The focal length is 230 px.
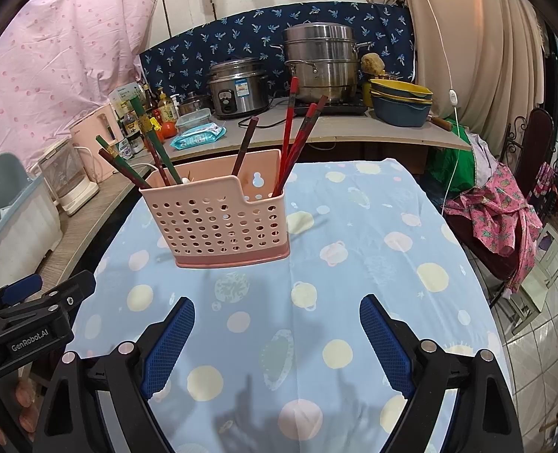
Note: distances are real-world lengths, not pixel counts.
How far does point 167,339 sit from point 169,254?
327mm

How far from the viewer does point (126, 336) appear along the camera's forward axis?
10.12 inches

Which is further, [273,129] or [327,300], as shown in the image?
[273,129]

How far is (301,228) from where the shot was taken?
382mm

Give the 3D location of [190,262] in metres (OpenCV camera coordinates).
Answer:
(-0.139, 0.056, 0.341)

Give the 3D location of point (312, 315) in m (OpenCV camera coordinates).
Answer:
(0.042, 0.108, 0.266)

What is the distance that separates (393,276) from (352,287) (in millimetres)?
63

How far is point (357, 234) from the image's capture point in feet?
1.17

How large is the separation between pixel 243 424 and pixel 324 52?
37.00 inches

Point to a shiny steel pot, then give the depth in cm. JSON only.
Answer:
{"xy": [320, 66], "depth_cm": 64.9}

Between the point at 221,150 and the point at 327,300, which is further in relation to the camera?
the point at 221,150

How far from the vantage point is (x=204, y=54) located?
0.91 meters

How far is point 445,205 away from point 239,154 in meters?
0.90

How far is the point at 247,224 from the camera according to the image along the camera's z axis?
0.30 metres

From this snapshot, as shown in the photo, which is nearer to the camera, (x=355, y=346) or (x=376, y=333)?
(x=376, y=333)

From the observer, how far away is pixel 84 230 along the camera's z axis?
1.347ft

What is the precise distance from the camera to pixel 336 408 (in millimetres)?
178

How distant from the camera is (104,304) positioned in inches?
11.80
